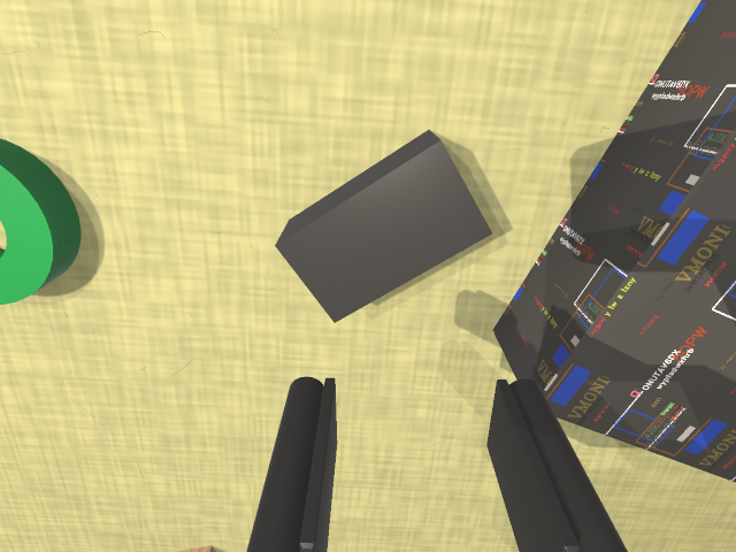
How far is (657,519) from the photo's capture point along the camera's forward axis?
269mm

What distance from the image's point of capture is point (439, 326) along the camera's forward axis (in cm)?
21.3

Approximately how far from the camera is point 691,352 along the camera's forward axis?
6.00 inches

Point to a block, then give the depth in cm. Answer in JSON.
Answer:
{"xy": [383, 228], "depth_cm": 15.9}

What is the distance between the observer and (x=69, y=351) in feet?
0.720

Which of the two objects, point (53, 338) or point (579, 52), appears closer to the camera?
point (579, 52)

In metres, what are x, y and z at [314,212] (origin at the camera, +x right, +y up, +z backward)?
(-0.021, 0.025, -0.172)

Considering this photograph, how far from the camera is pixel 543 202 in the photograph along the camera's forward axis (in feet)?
0.619

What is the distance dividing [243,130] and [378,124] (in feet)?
0.177

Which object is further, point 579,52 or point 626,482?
point 626,482

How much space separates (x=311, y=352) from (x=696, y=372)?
157 mm

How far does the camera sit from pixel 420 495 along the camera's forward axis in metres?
0.260

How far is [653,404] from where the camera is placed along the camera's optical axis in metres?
0.162

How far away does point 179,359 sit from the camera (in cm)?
22.1

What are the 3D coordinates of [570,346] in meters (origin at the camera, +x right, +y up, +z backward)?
(0.071, -0.025, -0.155)

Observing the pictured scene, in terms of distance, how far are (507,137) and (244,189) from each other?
110 mm

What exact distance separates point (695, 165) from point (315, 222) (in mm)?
120
